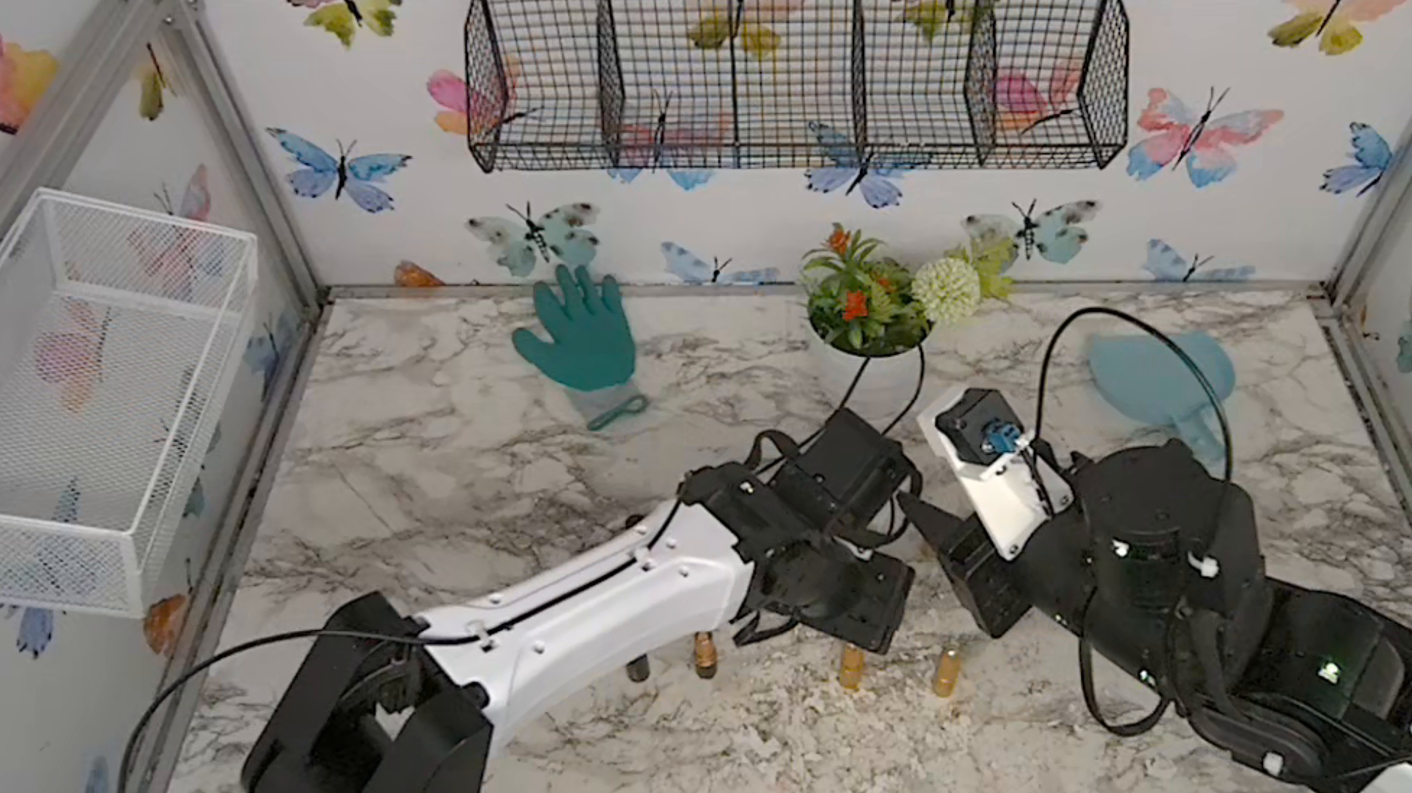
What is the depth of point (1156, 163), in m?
1.152
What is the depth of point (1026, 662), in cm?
95.0
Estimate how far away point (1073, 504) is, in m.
0.609
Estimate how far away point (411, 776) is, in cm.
44.4
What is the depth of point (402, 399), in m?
1.155
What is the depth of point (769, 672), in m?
0.943
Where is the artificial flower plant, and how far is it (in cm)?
(860, 298), 100.1 cm
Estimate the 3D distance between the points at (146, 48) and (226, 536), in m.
0.468
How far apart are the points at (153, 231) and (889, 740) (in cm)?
68.5
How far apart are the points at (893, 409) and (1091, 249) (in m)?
0.318
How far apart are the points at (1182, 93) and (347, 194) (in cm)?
87.4
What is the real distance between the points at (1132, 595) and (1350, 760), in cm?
11.0
